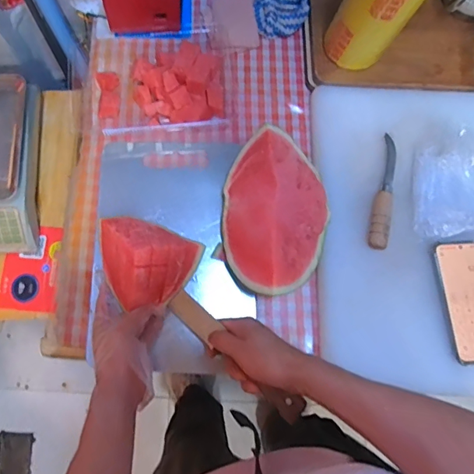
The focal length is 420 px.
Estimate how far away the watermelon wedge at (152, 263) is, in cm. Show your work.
Opposite edges: (100, 250), (203, 250)
Physical span across the view: about 13.8 cm
Apparent span = 203 - 100 = 103 px
Distance from the camera = focal length * physical span / apparent span = 420 * 13.8 / 103 = 56.3 cm
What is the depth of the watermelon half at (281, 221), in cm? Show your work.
Opposite edges: (277, 126), (265, 295)
Physical span across the view: about 23.5 cm
Apparent span = sqrt((277 - 265)^2 + (295 - 126)^2) = 169 px
Distance from the camera = focal length * physical span / apparent span = 420 * 23.5 / 169 = 58.4 cm
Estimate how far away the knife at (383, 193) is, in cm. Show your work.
Opposite edges: (390, 136), (375, 249)
Physical span across the view: about 16.5 cm
Apparent span = sqrt((390 - 375)^2 + (249 - 136)^2) = 114 px
Distance from the camera = focal length * physical span / apparent span = 420 * 16.5 / 114 = 60.8 cm
